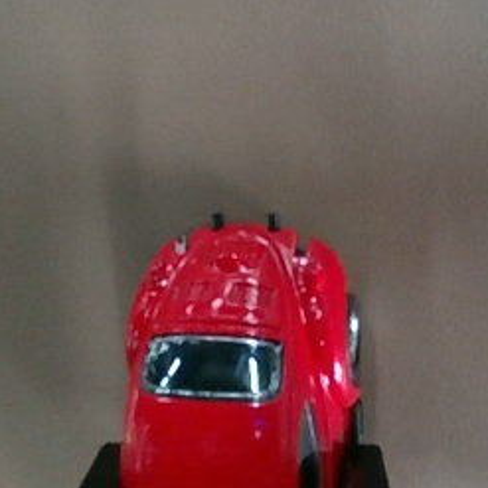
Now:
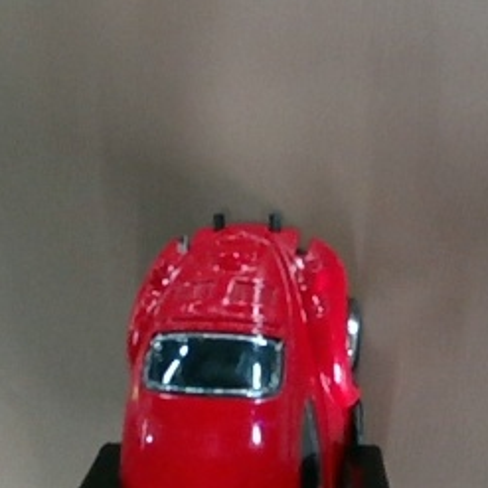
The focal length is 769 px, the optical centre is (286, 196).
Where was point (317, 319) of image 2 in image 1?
moved
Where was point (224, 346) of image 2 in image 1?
moved
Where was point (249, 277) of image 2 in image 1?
moved
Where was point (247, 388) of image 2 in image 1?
moved
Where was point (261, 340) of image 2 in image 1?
moved
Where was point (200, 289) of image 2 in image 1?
moved
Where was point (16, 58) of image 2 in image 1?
out of view
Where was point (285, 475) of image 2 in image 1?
moved
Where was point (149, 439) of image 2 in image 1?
moved
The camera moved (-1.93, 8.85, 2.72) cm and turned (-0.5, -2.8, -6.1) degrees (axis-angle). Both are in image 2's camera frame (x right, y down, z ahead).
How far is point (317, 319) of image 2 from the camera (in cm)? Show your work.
Match in image 1: it moved, so can't triangulate
Depth ~ 13.8 cm
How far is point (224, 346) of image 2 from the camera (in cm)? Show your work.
Match in image 1: it moved, so can't triangulate
Depth ~ 13.0 cm
